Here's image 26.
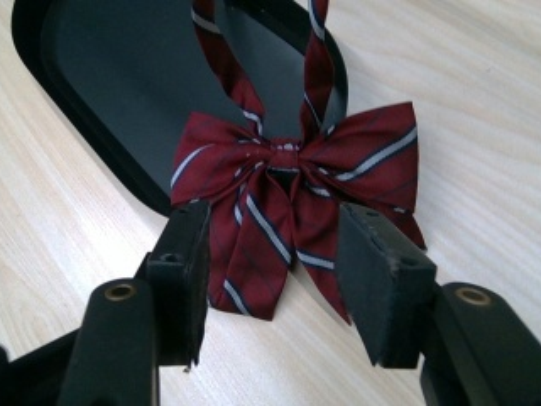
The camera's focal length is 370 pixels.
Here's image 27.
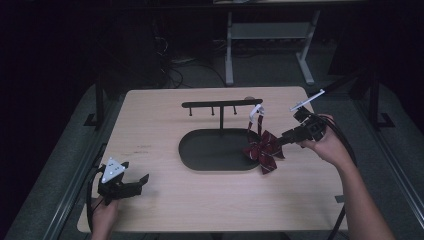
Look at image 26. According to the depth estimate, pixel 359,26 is 0.254 m from the camera.
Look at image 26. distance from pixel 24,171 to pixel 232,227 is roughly 0.191 m
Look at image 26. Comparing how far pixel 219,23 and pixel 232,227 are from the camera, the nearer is pixel 232,227.
